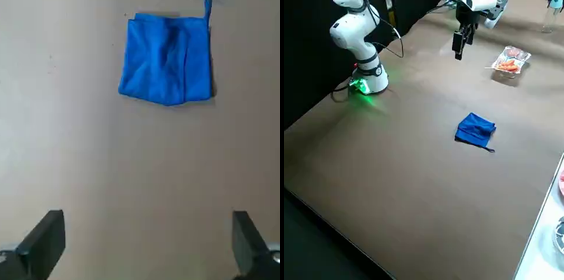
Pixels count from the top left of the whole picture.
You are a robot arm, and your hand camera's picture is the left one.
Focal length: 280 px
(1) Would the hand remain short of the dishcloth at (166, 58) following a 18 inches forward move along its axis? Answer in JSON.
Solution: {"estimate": false}
